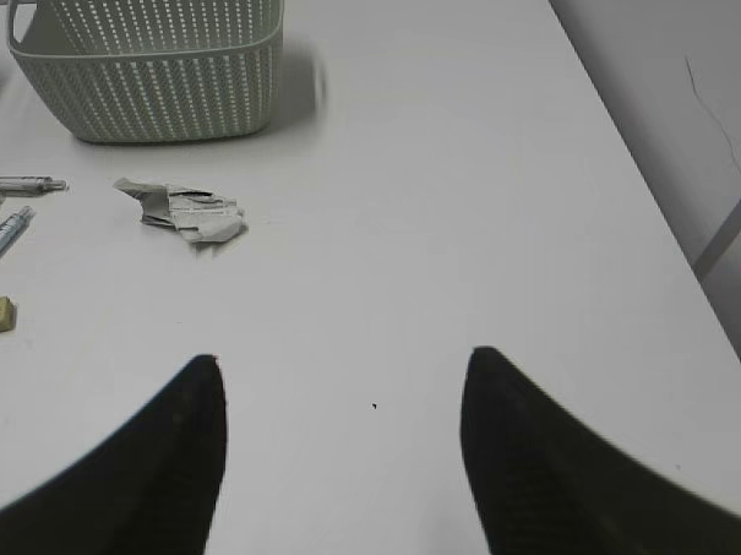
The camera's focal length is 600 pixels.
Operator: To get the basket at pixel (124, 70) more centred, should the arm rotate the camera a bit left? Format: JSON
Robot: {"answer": "yes"}
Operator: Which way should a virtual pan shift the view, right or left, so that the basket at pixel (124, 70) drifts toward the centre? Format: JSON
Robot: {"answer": "left"}
